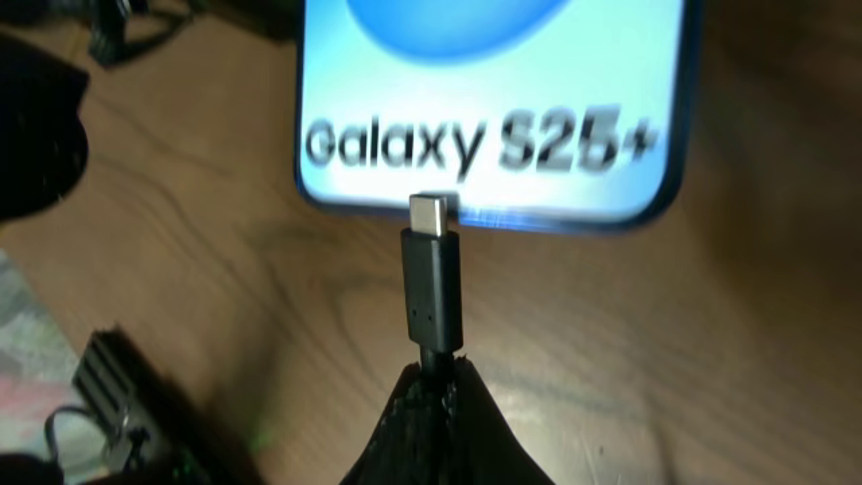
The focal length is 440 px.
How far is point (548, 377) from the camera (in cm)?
24.1
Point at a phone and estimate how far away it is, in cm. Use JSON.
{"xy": [504, 103], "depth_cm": 7.2}
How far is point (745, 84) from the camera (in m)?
0.217
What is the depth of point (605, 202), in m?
0.066
